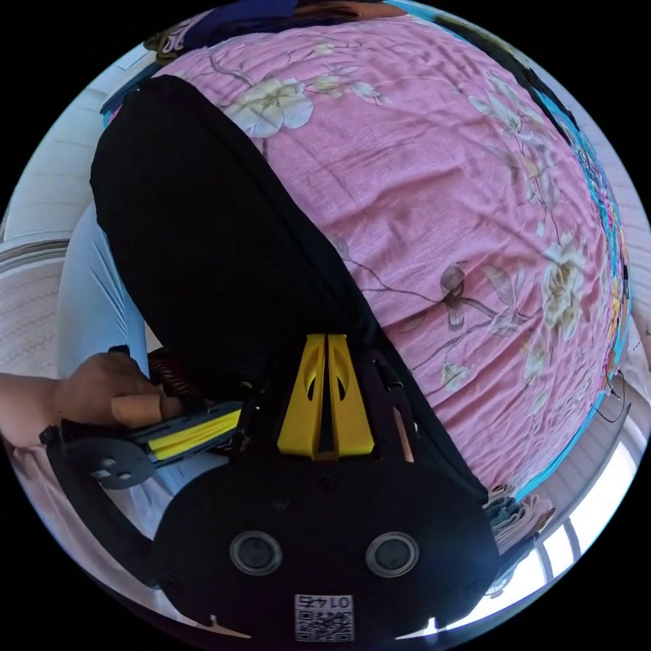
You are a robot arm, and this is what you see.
Give me the range from the camera to the spot at (x=469, y=222). Answer in inches. Round it.
4 inches.

distance camera the spot at (x=348, y=326)
Answer in inches. Round it.
5 inches.

I'm trying to tell which is farther from the camera, the spot at (x=326, y=239) or the spot at (x=400, y=407).
The spot at (x=326, y=239).

Which of the spot at (x=366, y=206) and the spot at (x=412, y=354) is at the greater distance from the camera?
The spot at (x=412, y=354).

From this vantage point, how far off is the spot at (x=400, y=274) in inches? Round it.
5 inches.

